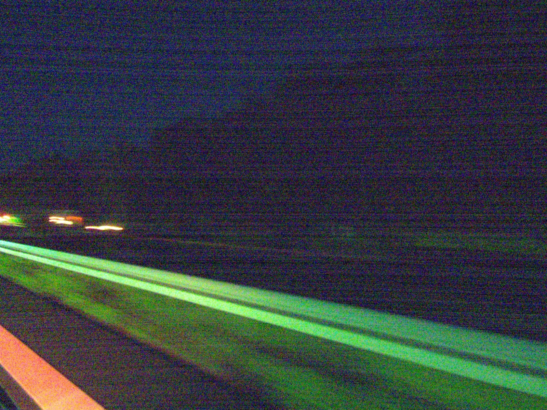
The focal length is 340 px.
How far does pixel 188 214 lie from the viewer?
39.5 meters

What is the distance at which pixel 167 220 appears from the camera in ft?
134

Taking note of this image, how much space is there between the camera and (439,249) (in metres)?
17.6

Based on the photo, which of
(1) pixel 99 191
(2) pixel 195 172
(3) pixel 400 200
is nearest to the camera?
(3) pixel 400 200

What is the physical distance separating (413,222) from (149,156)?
37644 mm

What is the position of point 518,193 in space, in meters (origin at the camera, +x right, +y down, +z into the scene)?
(14.99, -0.67, 21.99)

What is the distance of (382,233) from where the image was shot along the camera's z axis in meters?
24.6

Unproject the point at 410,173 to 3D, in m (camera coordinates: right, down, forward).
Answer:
(9.07, -2.05, 23.42)

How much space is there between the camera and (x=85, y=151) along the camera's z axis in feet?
214

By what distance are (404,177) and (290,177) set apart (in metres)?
10.1

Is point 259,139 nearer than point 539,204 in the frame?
No

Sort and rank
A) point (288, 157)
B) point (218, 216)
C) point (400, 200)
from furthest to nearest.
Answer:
point (218, 216) → point (288, 157) → point (400, 200)

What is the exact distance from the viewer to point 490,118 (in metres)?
21.5

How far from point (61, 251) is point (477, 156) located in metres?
24.8

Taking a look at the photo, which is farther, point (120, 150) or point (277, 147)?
point (120, 150)

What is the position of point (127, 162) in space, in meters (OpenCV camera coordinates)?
(-24.06, -6.84, 54.39)

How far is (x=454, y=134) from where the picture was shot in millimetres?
23515

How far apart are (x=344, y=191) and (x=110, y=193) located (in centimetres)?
3886

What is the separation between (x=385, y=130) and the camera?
1053 inches

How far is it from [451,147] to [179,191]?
29.5 metres

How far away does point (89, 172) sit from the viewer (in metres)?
60.2

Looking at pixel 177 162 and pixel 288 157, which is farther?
pixel 177 162

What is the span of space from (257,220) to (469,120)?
19047 mm
